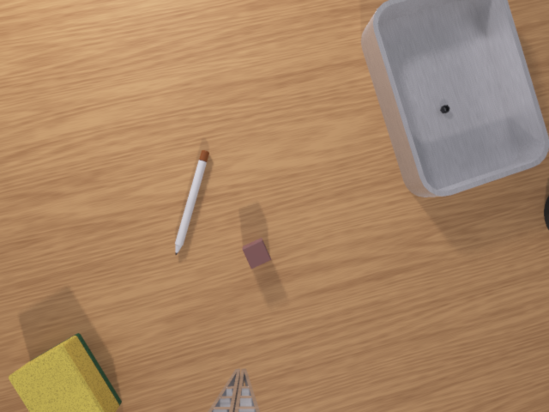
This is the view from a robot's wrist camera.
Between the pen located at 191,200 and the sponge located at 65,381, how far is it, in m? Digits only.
0.245
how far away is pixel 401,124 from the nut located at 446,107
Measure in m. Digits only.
0.091
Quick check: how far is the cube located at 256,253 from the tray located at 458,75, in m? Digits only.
0.362
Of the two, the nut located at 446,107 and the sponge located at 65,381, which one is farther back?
nut
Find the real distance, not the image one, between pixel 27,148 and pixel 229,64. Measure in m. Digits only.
0.269
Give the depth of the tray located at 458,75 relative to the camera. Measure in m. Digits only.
0.397
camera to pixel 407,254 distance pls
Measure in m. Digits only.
0.394
